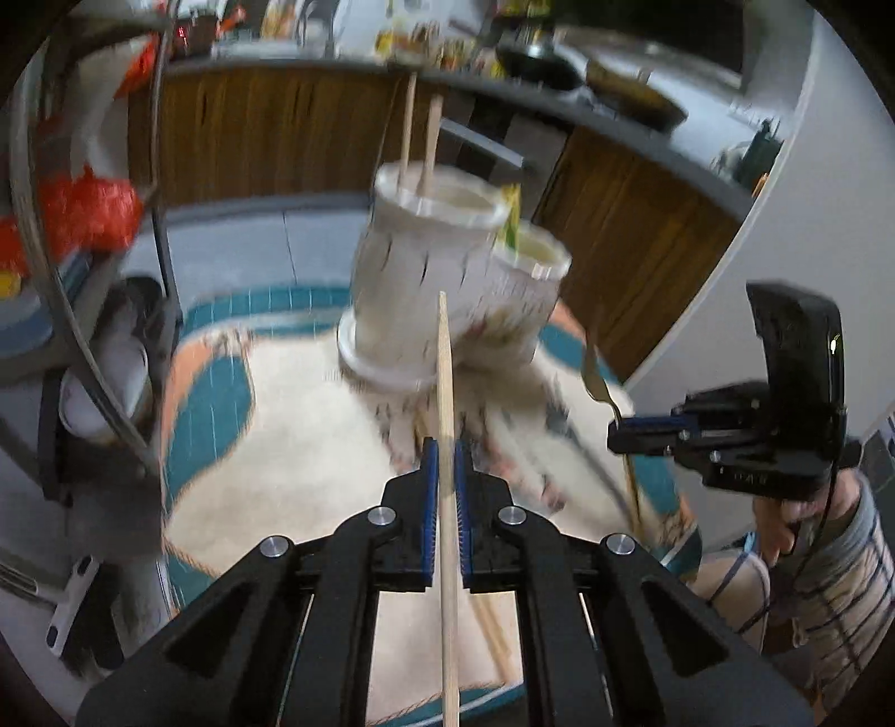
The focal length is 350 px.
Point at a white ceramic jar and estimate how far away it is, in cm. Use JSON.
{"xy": [420, 248], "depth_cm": 18.1}
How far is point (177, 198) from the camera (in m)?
1.043
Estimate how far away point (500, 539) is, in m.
0.075
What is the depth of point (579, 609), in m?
0.049
